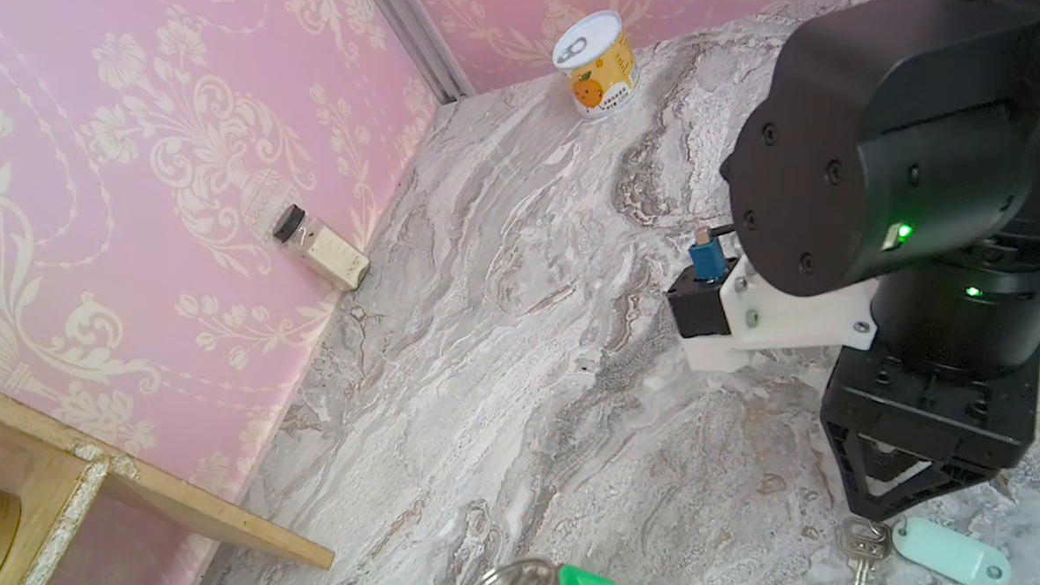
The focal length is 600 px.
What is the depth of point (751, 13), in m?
0.645
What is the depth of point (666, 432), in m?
0.419
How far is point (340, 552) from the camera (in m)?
0.529
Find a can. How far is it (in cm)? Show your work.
Position in the image: (592, 52)
Edges: (569, 80), (630, 45)
Size in the image = √((630 − 569)² + (80 − 45)²) = 70 px
Real size ≈ 6.7 cm
Depth = focal length × real size ÷ size in the image = 600 × 6.7 ÷ 70 = 57.4 cm
